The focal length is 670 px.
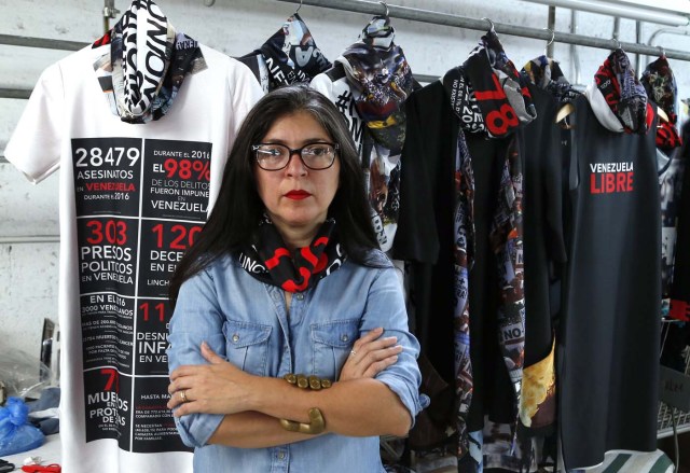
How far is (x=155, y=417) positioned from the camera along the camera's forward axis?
52.9 inches

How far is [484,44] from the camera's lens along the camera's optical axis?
1664 mm

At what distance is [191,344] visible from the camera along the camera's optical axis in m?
1.02

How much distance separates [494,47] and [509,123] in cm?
23

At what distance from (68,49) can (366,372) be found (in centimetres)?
106

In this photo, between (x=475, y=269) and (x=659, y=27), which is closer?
(x=475, y=269)

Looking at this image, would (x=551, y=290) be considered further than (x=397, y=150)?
Yes

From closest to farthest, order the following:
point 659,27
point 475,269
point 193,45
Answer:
point 193,45
point 475,269
point 659,27

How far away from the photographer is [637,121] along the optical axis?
5.99 ft

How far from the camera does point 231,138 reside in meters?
1.35

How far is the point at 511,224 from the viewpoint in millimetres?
1665

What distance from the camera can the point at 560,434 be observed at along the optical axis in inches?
74.0

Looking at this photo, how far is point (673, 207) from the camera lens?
2217mm

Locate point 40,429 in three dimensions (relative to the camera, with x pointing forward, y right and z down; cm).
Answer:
(154, -70, 44)

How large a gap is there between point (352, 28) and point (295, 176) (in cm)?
146

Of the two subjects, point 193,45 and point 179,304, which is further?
point 193,45

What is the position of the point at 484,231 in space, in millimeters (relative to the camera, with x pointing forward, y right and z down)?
(1715, 359, -14)

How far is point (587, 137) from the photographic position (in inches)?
71.9

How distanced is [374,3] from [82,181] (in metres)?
0.78

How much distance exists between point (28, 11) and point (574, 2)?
148 centimetres

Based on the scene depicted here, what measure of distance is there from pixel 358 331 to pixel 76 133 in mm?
697

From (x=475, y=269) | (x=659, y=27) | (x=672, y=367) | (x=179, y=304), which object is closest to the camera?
(x=179, y=304)

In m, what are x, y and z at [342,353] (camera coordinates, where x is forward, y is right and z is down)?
(1.06, 0.00, 0.19)
